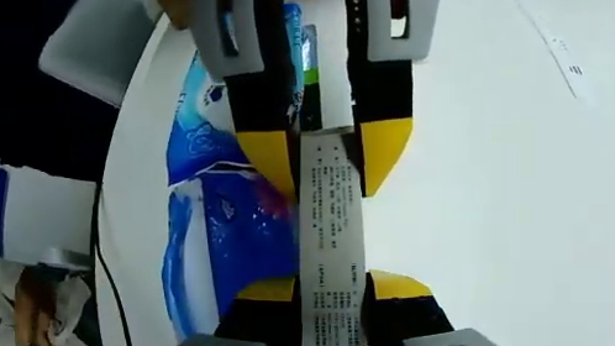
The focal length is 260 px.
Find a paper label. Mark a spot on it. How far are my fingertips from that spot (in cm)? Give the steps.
Where the fingertips would meet: pixel (353, 266), depth ≈ 12.8 cm
Paper label: pixel (329, 210), depth ≈ 11.9 cm
Forward = object depth - fingertip depth = 11.9 - 12.8 = -0.9 cm
Right of the fingertips ≈ -1.3 cm
Down from the fingertips ≈ -3.2 cm
Total distance = sqrt(forward^2 + right^2 + down^2) = sqrt((-0.9)^2 + (-1.3)^2 + (-3.2)^2) = 3.6 cm
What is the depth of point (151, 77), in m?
0.275
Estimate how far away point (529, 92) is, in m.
0.201
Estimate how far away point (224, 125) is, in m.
0.177
